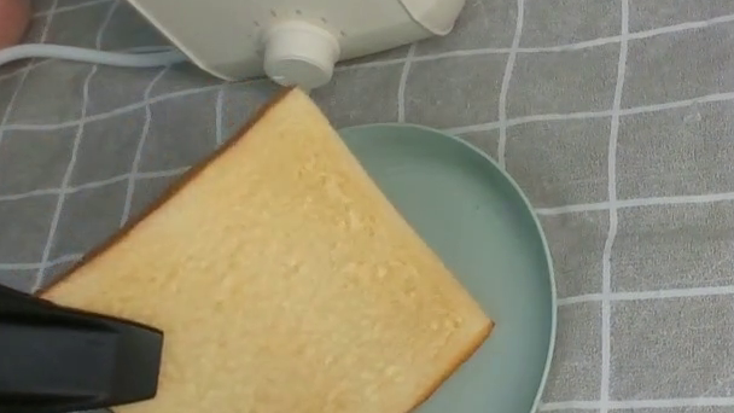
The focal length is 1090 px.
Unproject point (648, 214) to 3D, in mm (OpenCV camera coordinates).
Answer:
(105, 3, 401)

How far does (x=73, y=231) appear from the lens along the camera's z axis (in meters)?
0.559

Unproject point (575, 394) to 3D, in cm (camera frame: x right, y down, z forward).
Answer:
(7.4, 6.7, 38.5)

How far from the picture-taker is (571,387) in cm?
38.7

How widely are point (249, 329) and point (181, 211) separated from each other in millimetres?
45

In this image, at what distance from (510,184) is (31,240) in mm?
267

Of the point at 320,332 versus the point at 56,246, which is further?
the point at 56,246

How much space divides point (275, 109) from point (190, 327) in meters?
0.080

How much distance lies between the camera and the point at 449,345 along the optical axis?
1.285 feet

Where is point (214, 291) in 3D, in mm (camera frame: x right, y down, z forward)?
(-51, 29, 378)

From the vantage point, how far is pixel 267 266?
1.253 feet

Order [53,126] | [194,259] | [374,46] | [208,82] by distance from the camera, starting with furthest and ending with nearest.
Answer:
[53,126] > [208,82] > [374,46] > [194,259]

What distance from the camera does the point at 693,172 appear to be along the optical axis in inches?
15.67

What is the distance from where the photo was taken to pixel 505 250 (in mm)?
425

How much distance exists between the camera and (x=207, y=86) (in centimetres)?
55.2

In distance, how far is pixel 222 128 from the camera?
533mm

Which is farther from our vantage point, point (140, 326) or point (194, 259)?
point (194, 259)

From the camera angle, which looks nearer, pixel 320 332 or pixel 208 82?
pixel 320 332

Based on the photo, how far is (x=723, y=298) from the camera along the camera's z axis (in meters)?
0.371

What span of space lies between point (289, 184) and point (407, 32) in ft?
0.357

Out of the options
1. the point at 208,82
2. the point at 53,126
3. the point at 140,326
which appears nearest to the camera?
the point at 140,326

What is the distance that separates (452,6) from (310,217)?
127 mm

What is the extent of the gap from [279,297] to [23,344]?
0.087m
